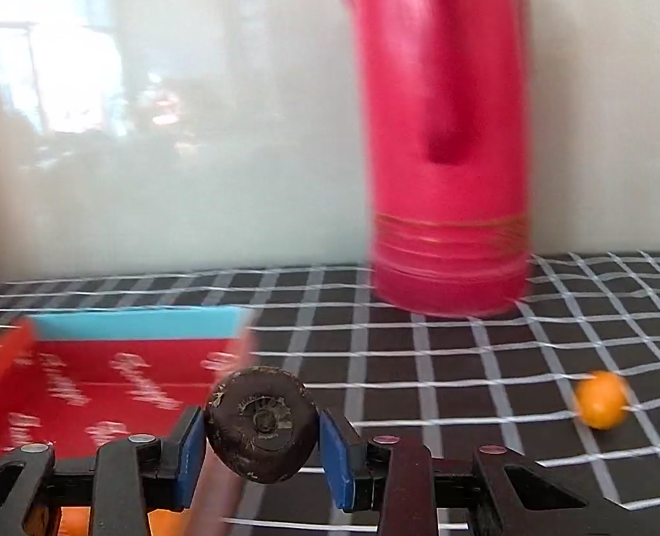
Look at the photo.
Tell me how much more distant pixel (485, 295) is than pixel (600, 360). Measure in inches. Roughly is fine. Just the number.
3
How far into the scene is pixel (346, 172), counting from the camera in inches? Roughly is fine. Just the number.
20
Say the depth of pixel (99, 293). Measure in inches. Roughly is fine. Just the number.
19
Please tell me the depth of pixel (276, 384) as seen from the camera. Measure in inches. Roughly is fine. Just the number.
5
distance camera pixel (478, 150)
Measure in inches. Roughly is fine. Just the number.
13
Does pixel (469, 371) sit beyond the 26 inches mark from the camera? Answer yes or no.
no
